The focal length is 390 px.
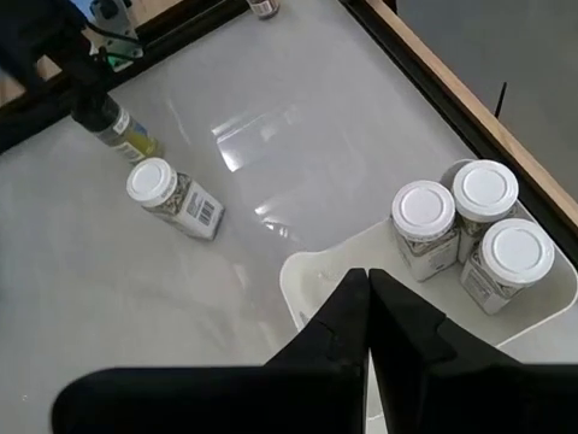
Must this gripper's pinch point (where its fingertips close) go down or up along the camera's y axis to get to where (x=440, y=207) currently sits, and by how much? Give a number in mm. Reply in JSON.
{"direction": "up", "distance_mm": 26}

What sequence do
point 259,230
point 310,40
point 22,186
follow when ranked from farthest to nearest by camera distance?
point 22,186 > point 310,40 > point 259,230

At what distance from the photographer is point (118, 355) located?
0.443m

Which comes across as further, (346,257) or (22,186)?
(22,186)

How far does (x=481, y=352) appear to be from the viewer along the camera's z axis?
5.8 centimetres

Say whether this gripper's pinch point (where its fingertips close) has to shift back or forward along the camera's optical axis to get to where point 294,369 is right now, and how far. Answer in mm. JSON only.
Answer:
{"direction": "back", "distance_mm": 72}

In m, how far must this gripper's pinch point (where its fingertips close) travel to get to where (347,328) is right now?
0.040

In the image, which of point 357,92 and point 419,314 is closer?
point 419,314

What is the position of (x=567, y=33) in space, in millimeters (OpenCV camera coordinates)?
(1062, -703, 1373)

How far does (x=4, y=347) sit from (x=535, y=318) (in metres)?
0.573

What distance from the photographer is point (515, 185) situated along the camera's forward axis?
0.264m

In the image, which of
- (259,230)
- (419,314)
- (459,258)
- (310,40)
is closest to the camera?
(419,314)

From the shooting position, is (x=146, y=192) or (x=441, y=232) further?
(x=146, y=192)

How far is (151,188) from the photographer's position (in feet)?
1.208

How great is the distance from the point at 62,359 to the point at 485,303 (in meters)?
0.453

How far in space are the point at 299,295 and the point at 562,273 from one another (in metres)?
0.208

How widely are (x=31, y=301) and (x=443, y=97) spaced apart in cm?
55.2

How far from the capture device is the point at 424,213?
0.907ft

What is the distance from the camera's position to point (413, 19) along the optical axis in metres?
1.645

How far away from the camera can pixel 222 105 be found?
0.545m

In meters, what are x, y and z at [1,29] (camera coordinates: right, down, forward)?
(-0.193, -0.127, 0.287)

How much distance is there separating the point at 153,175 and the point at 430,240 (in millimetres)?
251

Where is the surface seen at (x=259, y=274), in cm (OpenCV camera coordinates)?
(-3.0, 6.2, 42.8)

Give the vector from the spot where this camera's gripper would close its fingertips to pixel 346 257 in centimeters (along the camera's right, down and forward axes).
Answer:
(3.3, 1.9, 26.2)

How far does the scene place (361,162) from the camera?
442 millimetres

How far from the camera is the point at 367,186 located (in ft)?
1.403

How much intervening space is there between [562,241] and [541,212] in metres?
0.034
